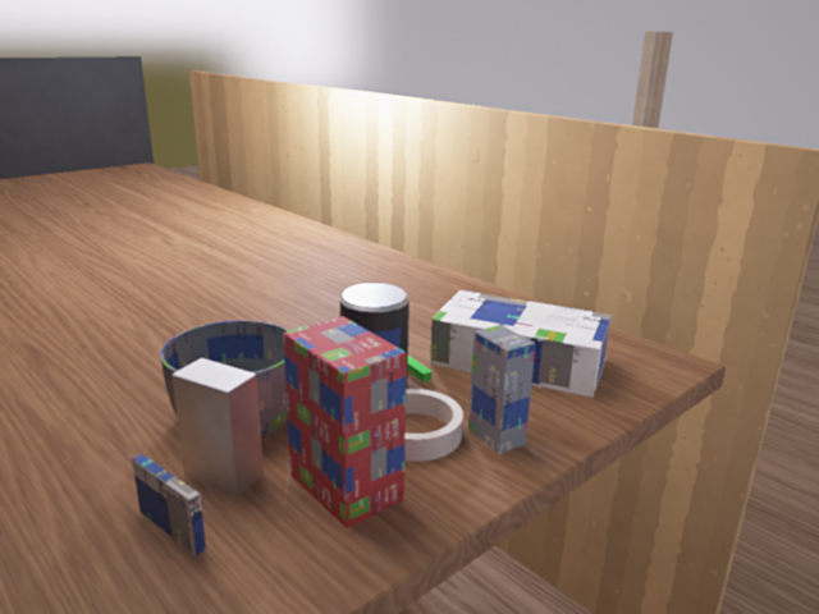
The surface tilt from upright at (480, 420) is 0°.
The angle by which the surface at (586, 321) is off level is 0°.
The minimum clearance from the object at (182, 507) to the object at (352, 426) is 9.8 centimetres.
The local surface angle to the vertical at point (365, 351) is 90°.
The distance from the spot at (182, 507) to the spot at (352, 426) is 13.8 centimetres.
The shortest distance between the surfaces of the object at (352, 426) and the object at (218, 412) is 2.4 centimetres.
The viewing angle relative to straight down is 68°.
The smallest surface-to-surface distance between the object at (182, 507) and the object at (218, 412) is 4.5 centimetres.
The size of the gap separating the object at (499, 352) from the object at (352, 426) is 11.4 centimetres.
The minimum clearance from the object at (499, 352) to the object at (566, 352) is 9.2 centimetres.
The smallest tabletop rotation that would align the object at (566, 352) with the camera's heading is 68°.
